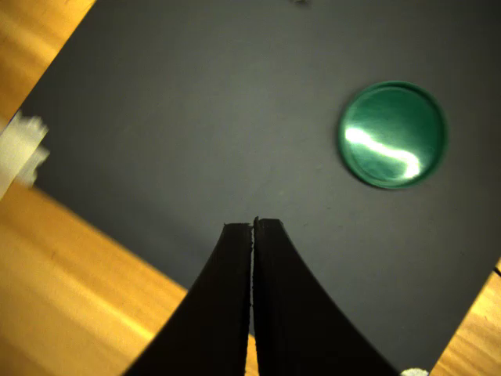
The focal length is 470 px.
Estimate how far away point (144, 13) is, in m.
0.35
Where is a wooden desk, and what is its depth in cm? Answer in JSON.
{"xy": [70, 298], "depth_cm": 32.9}
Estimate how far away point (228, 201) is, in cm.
33.2
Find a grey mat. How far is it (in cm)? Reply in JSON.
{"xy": [203, 117], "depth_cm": 33.9}
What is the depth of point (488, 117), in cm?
34.8
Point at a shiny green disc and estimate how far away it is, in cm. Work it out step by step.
Pixel: (393, 134)
Opposite edges: (337, 135), (446, 135)
Apparent size = 446 − 337 = 109 px
Actual size ≈ 7.8 cm
Distance = focal length × actual size ÷ apparent size = 470 × 7.8 ÷ 109 = 33.6 cm
